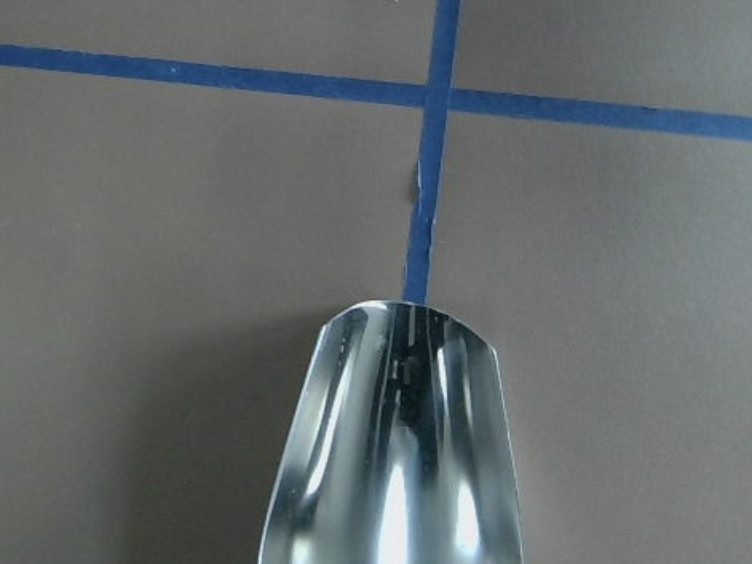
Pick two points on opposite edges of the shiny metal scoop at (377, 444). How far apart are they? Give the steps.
Actual size: about 8.7 cm
Edges: (286, 444), (508, 444)
Size in the image = 508 - 286 = 222 px
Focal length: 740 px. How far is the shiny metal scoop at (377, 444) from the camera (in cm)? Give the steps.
Depth = focal length * actual size / size in the image = 740 * 8.7 / 222 = 29.0 cm
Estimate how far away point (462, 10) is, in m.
0.321
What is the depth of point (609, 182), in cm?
30.7
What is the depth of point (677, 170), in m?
0.305
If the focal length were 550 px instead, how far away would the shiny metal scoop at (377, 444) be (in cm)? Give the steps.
Depth = focal length * actual size / size in the image = 550 * 8.7 / 222 = 21.6 cm
